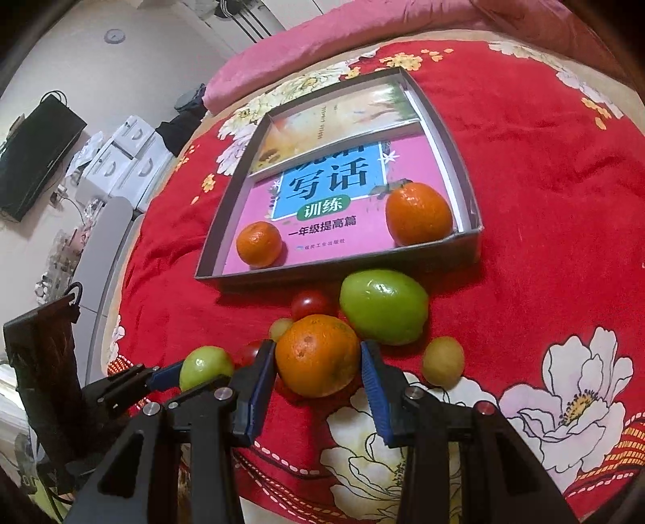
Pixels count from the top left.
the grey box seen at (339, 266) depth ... 147 millimeters
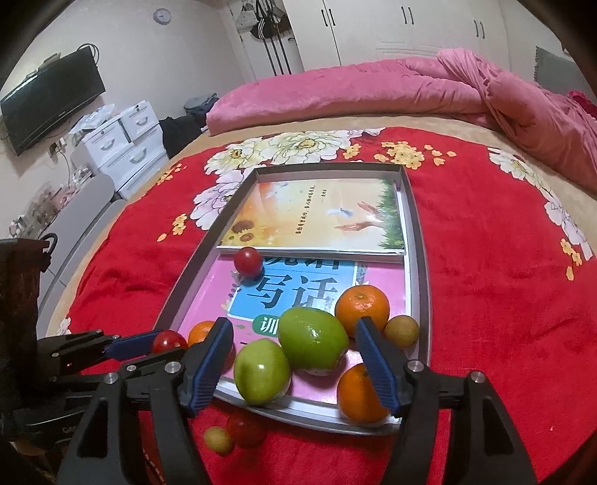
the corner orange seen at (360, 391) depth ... 112 millimeters
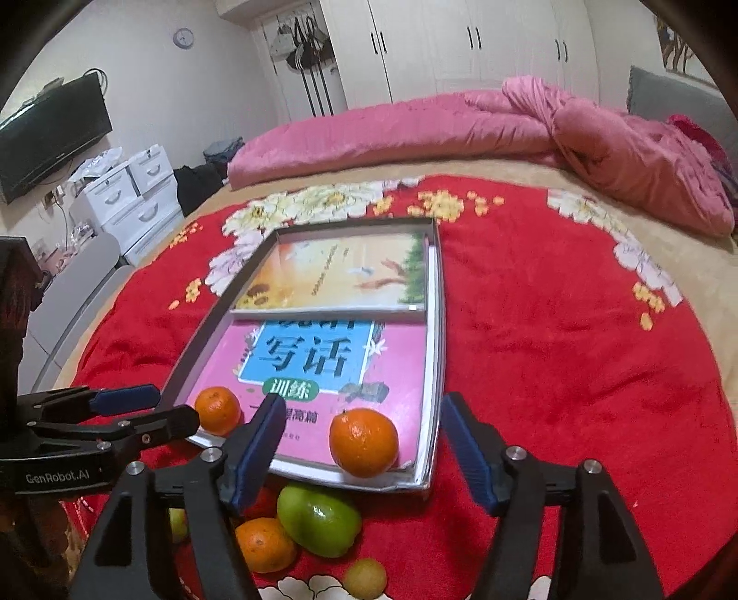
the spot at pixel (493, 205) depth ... 346 millimeters
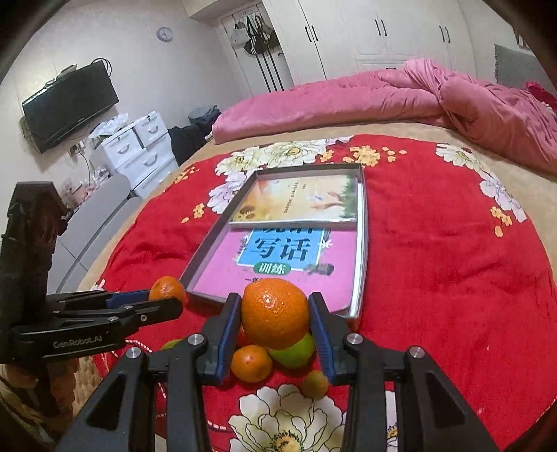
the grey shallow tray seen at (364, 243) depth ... 233 millimeters
